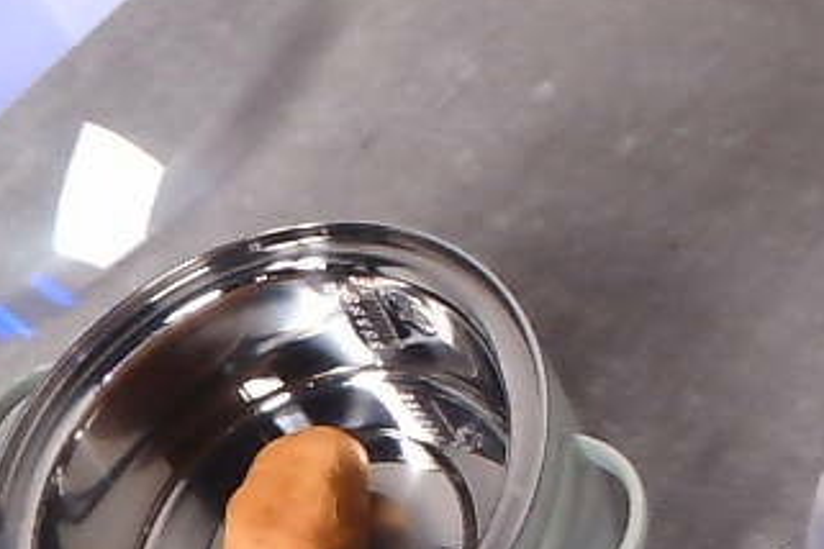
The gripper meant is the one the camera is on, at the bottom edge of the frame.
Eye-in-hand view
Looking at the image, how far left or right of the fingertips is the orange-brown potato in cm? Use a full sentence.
Compared with the fingertips, the orange-brown potato sits off to the side by 4.8 cm to the left.
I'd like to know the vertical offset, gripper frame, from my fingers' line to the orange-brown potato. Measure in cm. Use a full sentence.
Aligning the fingers with the orange-brown potato, as seen in the wrist camera, takes a vertical move of 17.7 cm down.
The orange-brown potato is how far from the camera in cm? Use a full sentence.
The camera sees the orange-brown potato at a depth of 45.9 cm.
